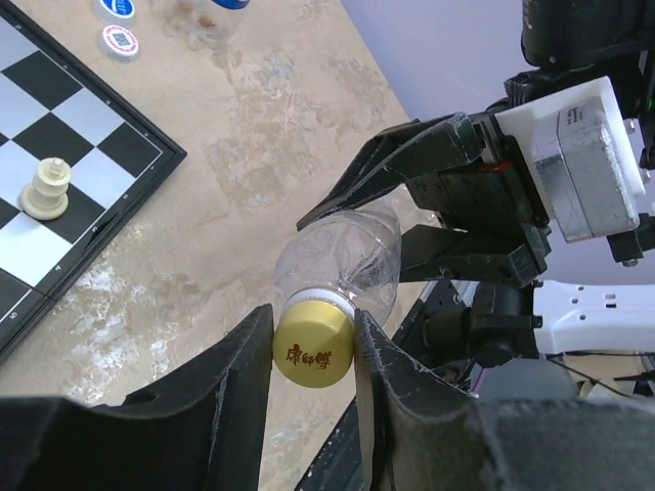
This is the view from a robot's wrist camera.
Which is closer: point (173, 47), point (559, 30)?
Point (559, 30)
Which is closer: point (192, 291), point (212, 104)?
Point (192, 291)
Which is closer: point (53, 62), point (317, 174)?
Point (53, 62)
i need the depth for point (69, 219)
Round it.
0.27 meters
How far off is point (69, 219) from point (53, 62)? Round it.
0.12 meters
How far is point (212, 104) from point (559, 30)? Round it.
0.32 meters
Find the distance between point (192, 291) and point (317, 174). Round it.
0.21 meters
